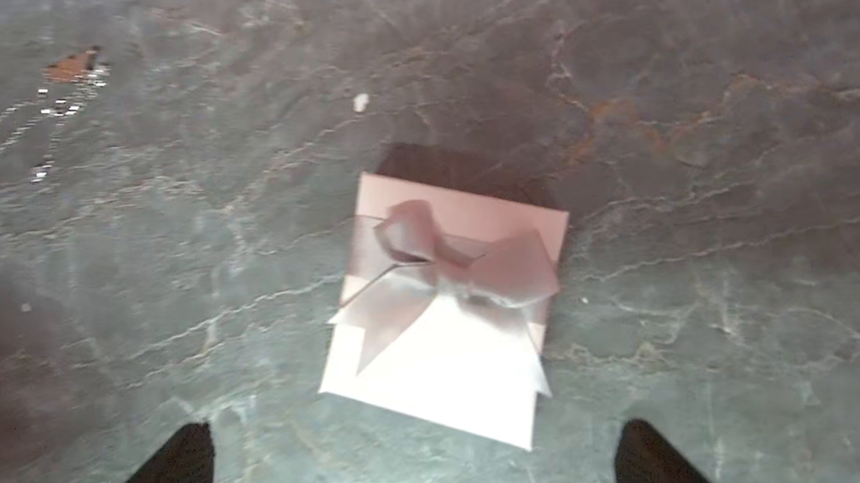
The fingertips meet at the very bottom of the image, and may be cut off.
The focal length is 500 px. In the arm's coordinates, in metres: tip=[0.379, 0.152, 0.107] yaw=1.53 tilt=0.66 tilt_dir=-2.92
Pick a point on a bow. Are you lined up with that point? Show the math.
Bow: at (500, 282)
Where the gripper would land if lowered vertically: (452, 375)
Gap right in the image ≈ 0.017 m
Gap up in the image ≈ 0.029 m
Image right, in the arm's axes = (cos(yaw), sin(yaw)) = (cos(1.53), sin(1.53)) = (0.041, 0.999)
Image up, in the arm's axes = (-sin(yaw), cos(yaw)) = (-0.999, 0.041)
Move = gap right × image right + gap up × image up = 0.017 × (0.041, 0.999) + 0.029 × (-0.999, 0.041) = (-0.028, 0.018) m
Goal = tip + move = (0.379, 0.152) + (-0.028, 0.018) = (0.351, 0.170) m
Distance to move = √((-0.028)² + 0.018²) = 0.033 m
Lined up (within 0.02 m)? 0.033 ≥ 0.02, so no
